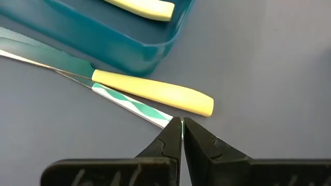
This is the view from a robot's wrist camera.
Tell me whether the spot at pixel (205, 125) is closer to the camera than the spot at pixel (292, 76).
yep
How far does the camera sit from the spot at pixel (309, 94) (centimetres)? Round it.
about 20 cm
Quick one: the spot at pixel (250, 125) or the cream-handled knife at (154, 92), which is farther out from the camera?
the spot at pixel (250, 125)
